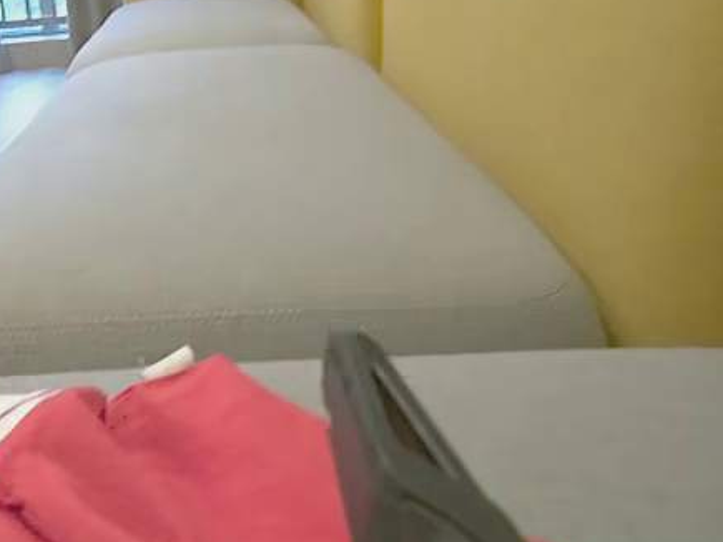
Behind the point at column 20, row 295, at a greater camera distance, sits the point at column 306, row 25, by 125.4 cm.
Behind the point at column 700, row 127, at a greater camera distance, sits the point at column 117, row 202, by 12.3 cm.
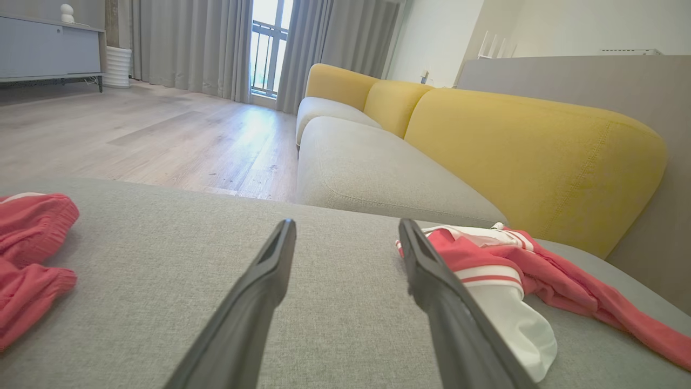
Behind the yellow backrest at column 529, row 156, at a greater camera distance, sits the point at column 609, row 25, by 33.2 cm.
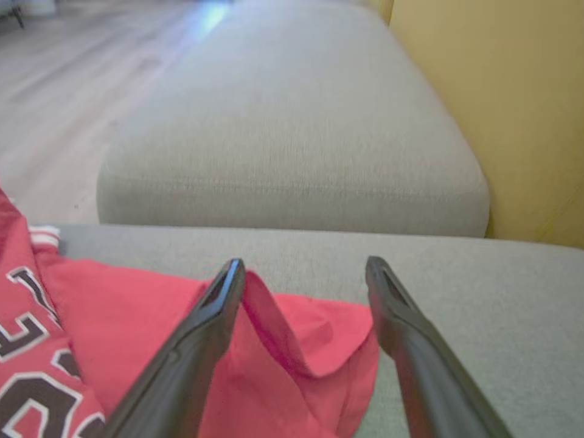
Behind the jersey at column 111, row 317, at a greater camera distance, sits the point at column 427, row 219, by 20.3 cm.
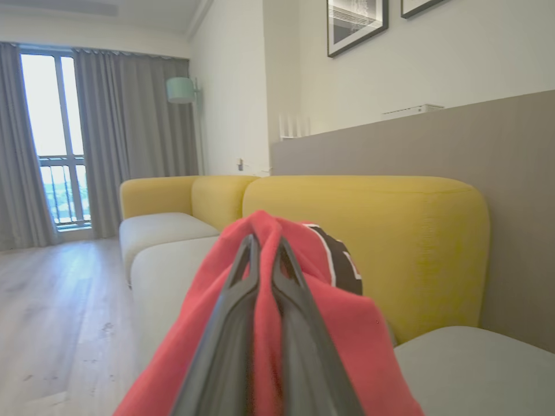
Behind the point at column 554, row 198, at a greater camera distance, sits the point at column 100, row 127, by 227.3 cm.
